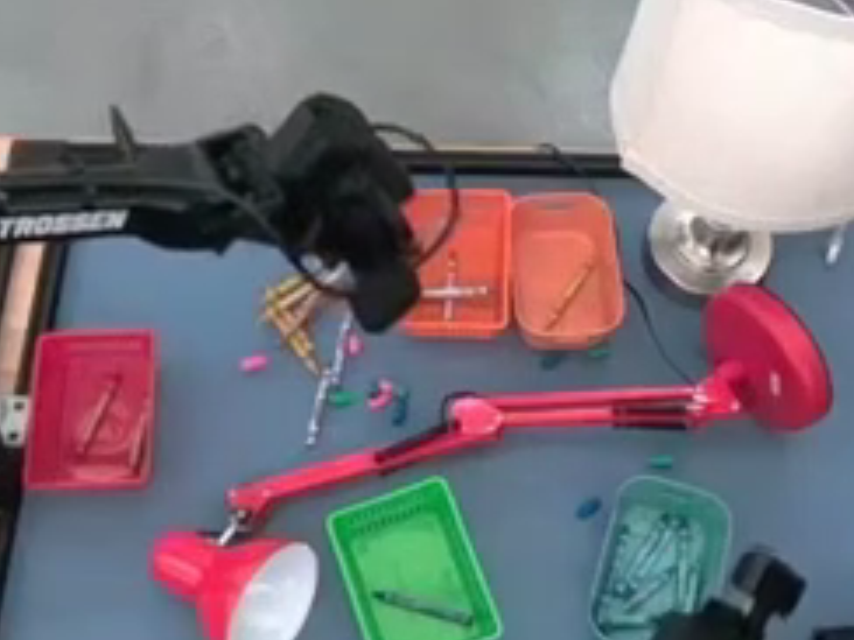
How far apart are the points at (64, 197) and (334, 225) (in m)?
0.227
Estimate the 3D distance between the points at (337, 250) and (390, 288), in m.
0.059
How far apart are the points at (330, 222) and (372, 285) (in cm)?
6.3
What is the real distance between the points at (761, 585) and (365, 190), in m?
0.426
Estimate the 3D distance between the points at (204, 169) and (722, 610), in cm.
48.4
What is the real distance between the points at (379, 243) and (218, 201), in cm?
17.5
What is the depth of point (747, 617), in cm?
78.0
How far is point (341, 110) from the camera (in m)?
0.843
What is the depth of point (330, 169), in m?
0.833
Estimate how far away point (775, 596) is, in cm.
76.9
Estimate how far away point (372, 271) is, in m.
0.920
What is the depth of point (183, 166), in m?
0.804
